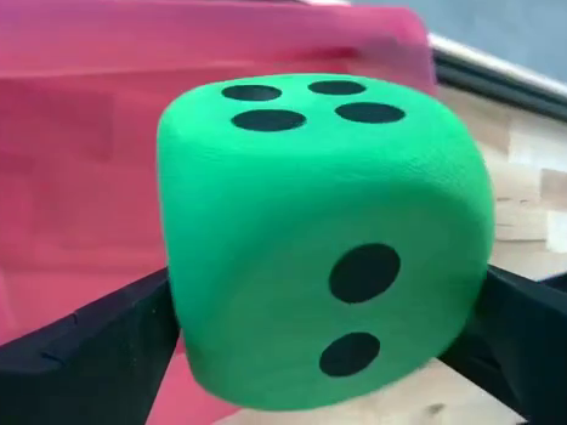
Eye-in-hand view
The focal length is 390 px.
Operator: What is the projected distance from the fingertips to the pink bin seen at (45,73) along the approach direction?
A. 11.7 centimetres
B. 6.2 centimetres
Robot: A.
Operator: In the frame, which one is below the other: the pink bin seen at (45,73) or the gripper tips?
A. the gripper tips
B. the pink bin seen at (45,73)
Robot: A.
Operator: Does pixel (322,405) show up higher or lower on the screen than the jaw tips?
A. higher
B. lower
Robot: B.
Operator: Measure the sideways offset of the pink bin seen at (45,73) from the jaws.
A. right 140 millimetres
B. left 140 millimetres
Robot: B.
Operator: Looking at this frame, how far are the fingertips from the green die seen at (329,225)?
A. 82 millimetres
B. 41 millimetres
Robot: B.
